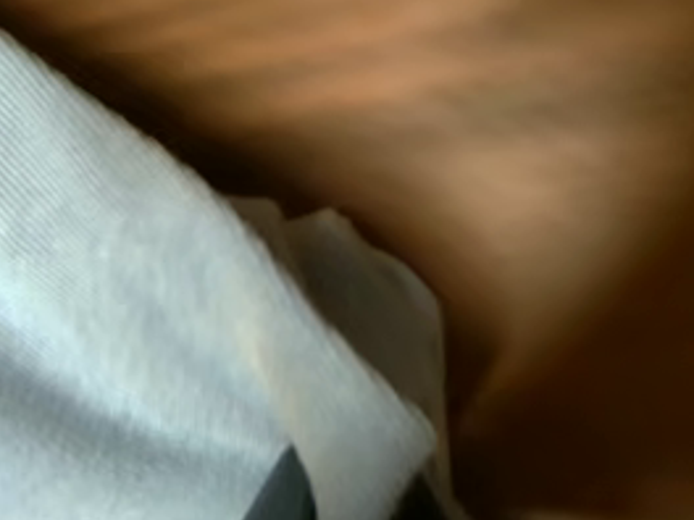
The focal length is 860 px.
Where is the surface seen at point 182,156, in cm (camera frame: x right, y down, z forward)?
(-2.0, -1.3, 10.4)

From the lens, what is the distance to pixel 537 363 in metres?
0.096

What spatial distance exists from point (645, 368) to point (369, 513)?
3.4 cm

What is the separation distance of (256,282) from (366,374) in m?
0.016

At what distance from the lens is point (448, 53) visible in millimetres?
91

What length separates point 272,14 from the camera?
0.316 ft

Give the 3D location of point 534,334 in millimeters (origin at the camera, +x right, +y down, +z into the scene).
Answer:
(21, 8, 95)

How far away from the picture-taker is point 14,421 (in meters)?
0.110

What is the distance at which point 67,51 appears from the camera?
4.16 inches

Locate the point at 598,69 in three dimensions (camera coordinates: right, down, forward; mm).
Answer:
(26, -20, 87)

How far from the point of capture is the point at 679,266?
0.089m

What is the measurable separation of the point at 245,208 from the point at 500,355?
0.034 m

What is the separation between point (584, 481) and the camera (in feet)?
0.320

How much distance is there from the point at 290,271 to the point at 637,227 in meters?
0.037

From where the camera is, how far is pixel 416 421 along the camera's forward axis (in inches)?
3.49

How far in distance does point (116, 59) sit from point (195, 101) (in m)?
0.012

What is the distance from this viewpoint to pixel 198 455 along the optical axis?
0.347 ft

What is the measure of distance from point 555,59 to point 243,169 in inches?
1.51
